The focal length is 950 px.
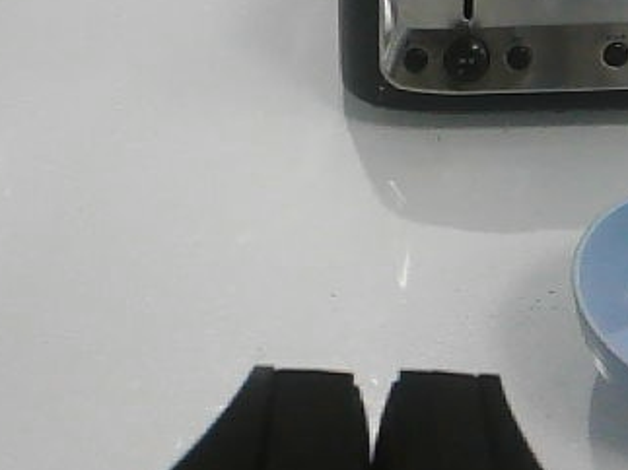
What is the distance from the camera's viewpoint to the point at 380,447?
0.350 ft

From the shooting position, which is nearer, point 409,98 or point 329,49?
point 409,98

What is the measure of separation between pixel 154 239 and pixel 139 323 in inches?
2.44

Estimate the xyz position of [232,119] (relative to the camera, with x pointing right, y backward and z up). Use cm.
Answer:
(-5.2, -60.9, 7.4)

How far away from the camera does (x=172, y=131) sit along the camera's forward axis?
607 millimetres

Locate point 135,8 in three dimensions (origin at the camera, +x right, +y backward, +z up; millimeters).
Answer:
(-133, -725, 170)

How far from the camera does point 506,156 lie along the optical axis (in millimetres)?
557

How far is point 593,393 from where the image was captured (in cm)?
42.7

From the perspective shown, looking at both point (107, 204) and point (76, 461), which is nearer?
point (76, 461)

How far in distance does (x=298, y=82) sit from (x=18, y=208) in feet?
0.636

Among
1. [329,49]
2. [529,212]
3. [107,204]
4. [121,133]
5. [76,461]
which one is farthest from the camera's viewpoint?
[329,49]

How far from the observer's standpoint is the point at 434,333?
461 mm

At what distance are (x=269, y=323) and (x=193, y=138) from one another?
16.9 cm

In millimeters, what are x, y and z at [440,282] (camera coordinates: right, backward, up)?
(65, -486, -24)

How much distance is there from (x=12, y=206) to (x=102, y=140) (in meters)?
0.072

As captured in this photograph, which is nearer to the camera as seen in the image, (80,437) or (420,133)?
(80,437)

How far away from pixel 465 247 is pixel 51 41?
0.364 metres

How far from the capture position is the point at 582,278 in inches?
16.37

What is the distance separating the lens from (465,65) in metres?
0.550

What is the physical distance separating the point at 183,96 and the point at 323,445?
0.554 metres

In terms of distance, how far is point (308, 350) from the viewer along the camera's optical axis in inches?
18.17

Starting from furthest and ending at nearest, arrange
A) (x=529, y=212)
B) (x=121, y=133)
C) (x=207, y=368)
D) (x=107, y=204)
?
(x=121, y=133) > (x=107, y=204) > (x=529, y=212) > (x=207, y=368)

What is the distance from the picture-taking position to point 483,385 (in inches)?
4.46
